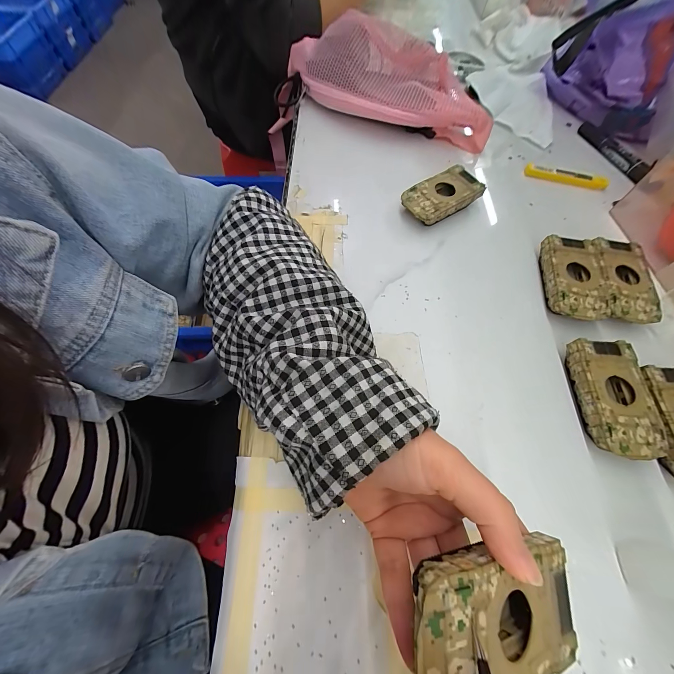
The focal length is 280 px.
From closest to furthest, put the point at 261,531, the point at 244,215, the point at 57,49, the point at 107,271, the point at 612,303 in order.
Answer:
the point at 107,271 < the point at 261,531 < the point at 244,215 < the point at 612,303 < the point at 57,49

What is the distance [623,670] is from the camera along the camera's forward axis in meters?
0.180

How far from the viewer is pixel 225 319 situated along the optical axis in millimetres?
218

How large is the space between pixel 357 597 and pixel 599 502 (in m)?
0.202

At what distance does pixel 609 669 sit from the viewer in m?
0.181

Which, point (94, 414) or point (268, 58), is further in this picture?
point (268, 58)

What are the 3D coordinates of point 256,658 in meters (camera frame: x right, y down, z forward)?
(-0.050, 0.199, 0.175)

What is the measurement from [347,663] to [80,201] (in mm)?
318

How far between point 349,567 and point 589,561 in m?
0.175

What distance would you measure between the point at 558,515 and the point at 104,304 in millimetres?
355

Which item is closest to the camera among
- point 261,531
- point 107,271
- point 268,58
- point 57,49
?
point 107,271

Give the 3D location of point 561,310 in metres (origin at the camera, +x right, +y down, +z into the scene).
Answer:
(0.216, -0.025, 0.273)

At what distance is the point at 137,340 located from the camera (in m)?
0.193

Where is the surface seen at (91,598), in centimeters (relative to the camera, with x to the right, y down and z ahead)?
(-16.5, 17.6, 19.1)

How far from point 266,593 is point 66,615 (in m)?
0.121

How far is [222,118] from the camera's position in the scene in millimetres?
707

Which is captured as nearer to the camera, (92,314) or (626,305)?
(92,314)

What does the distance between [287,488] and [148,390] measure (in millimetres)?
129

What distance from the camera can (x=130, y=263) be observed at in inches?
7.56

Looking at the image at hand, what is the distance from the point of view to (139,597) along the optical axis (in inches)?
9.11

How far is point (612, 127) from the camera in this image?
0.415 meters

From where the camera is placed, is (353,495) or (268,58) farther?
(268,58)

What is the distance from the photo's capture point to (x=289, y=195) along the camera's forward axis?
0.350m
